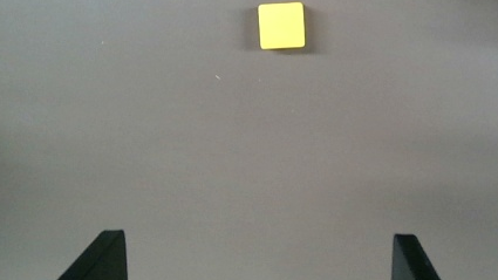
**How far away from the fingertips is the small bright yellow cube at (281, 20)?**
Around 364 millimeters, I'd say.

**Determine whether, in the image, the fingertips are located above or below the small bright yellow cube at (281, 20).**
In the image, the fingertips are below the small bright yellow cube at (281, 20).

